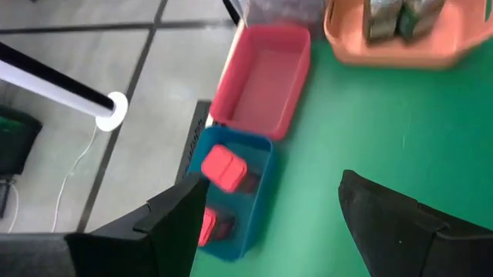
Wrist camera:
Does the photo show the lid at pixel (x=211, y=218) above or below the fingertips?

Below

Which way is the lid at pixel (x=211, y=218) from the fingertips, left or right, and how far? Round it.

Left by 6 cm

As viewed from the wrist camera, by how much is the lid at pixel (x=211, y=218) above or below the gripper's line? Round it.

Down by 17 cm

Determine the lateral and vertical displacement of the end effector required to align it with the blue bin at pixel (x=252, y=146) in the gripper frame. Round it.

Left by 1 cm, down by 11 cm

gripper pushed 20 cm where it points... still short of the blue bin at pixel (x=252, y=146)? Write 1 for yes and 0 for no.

1

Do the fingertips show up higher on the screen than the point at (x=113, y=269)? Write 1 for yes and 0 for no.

1

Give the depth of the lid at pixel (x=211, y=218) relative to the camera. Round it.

Approximately 35 cm

